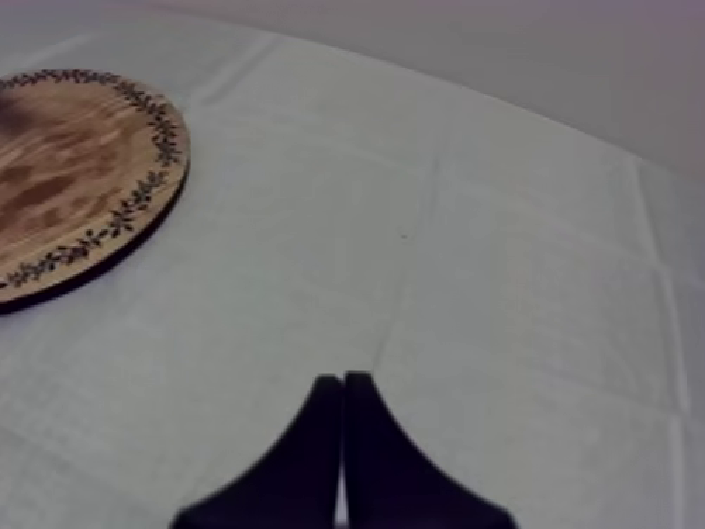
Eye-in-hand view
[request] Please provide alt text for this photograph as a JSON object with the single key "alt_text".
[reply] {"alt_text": "A round wooden board with a dark leafy border on a pale, creased cloth, with dark gripper fingers at the bottom edge."}
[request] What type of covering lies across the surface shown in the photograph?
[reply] A pale, creased cloth
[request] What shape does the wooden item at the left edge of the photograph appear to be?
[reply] Round
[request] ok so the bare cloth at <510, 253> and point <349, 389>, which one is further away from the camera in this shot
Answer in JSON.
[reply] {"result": "bare cloth at <510, 253>"}
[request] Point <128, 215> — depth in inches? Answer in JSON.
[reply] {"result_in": 14}
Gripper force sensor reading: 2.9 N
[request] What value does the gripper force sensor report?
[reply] 2.9 N
